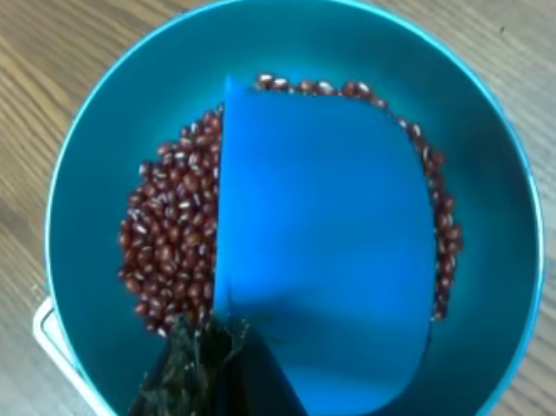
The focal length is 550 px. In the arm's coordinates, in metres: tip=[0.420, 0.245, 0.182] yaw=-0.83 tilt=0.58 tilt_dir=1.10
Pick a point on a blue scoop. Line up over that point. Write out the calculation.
Blue scoop: at (326, 215)
Where the gripper would land: (315, 263)
Offset right in the image ≈ 0.016 m
Offset up in the image ≈ 0.023 m
Image right, in the arm's axes = (cos(yaw), sin(yaw)) = (cos(-0.83), sin(-0.83)) = (0.675, -0.738)
Image up, in the arm's axes = (-sin(yaw), cos(yaw)) = (0.738, 0.675)
Move = offset right × image right + offset up × image up = 0.016 × (0.675, -0.738) + 0.023 × (0.738, 0.675) = (0.028, 0.004) m
Goal = tip + move = (0.420, 0.245) + (0.028, 0.004) = (0.448, 0.249) m
Length of the move = √(0.028² + 0.004²) = 0.028 m
Lined up to begin with (within 0.02 m)? 0.028 ≥ 0.02, so no
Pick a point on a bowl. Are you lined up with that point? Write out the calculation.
Bowl: at (296, 36)
Where the gripper would land: (315, 263)
Offset right in the image ≈ 0.000 m
Offset up in the image ≈ 0.092 m
Image right, in the arm's axes = (cos(yaw), sin(yaw)) = (cos(-0.83), sin(-0.83)) = (0.675, -0.738)
Image up, in the arm's axes = (-sin(yaw), cos(yaw)) = (0.738, 0.675)
Move = offset right × image right + offset up × image up = 0.000 × (0.675, -0.738) + 0.092 × (0.738, 0.675) = (0.068, 0.062) m
Goal = tip + move = (0.420, 0.245) + (0.068, 0.062) = (0.488, 0.307) m
Length of the move = √(0.068² + 0.062²) = 0.092 m
Lined up (within 0.02 m)? 0.092 ≥ 0.02, so no
